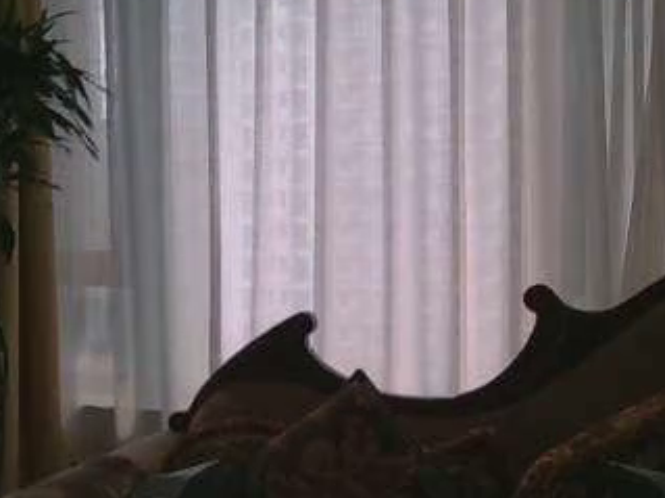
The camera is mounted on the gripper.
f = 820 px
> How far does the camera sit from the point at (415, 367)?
Measured from the camera, the point at (415, 367) is 2.48 metres away.
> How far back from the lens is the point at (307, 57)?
The point at (307, 57) appears at a camera distance of 2.58 metres.
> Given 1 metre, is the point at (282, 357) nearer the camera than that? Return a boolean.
False
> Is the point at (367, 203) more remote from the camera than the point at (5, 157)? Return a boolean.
True
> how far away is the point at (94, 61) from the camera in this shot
The depth of the point at (94, 61) is 2.82 metres.
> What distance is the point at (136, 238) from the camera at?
From where the picture was taken, the point at (136, 238) is about 2.80 metres away.
